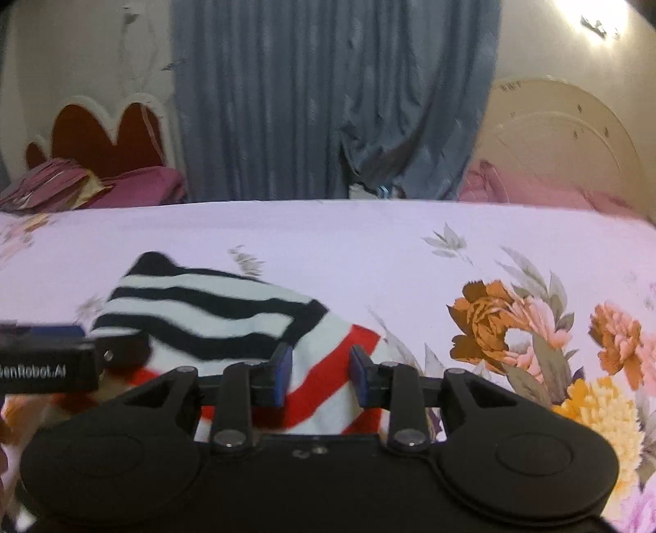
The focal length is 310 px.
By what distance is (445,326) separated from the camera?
240 millimetres

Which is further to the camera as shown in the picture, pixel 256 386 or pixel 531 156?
pixel 531 156

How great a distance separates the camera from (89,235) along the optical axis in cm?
37.7

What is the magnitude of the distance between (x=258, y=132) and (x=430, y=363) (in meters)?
1.338

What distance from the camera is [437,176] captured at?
119.2 cm

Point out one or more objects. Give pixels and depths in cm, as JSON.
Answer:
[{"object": "red headboard", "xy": [103, 137], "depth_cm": 127.8}, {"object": "bed sheet", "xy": [369, 246], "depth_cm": 32.8}, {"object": "cream headboard", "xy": [554, 144], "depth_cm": 114.3}]

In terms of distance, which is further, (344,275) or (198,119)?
(198,119)

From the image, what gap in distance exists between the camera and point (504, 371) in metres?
0.199

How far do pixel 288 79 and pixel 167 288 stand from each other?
49.14 inches

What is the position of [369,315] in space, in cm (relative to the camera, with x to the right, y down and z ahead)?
(4.0, 3.1, 25.4)

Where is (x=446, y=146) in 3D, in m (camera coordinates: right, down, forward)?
(0.528, -0.556, 1.133)

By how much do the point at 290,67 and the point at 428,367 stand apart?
1.322m

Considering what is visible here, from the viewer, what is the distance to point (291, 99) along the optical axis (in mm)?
1175

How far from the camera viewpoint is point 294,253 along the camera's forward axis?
32.3 centimetres

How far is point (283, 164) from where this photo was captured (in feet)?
4.461

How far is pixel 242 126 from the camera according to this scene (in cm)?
125.4

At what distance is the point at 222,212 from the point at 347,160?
40.44 inches

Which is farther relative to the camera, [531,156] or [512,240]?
[531,156]
